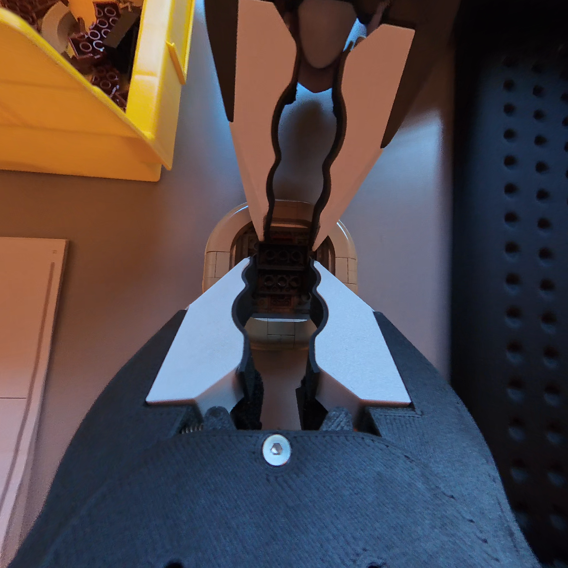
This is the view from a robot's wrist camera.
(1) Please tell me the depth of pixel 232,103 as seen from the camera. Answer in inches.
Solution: Approx. 4.2 inches
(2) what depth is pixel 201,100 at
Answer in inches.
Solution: Approx. 7.1 inches
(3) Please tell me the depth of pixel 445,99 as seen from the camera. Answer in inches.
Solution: Approx. 7.8 inches
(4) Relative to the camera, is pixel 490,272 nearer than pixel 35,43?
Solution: No
